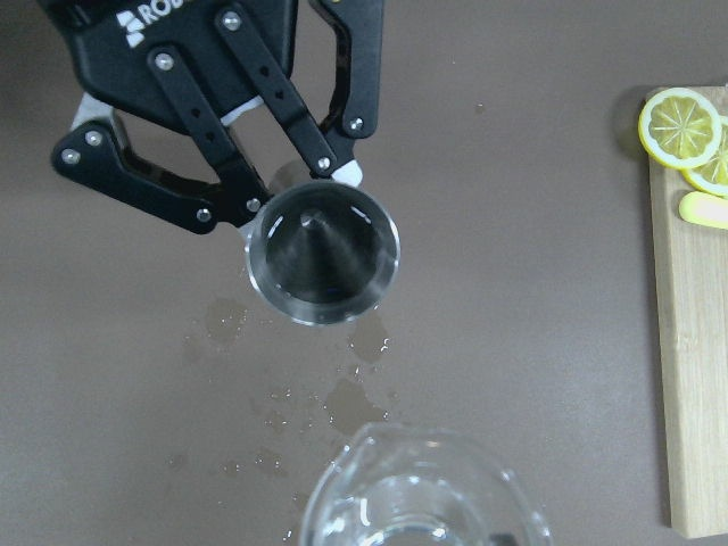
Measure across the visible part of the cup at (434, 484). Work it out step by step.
Actual span: about 14.7 cm
Endpoints: (317, 484), (519, 484)
Span in pixels = 519 - 317 = 202 px
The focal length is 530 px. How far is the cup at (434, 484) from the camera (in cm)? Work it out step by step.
Depth = focal length * actual span / span in pixels = 530 * 14.7 / 202 = 38.6 cm
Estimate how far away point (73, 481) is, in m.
0.343
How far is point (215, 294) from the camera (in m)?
0.357
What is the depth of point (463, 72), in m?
0.382
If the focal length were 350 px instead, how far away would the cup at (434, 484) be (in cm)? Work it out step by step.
Depth = focal length * actual span / span in pixels = 350 * 14.7 / 202 = 25.5 cm
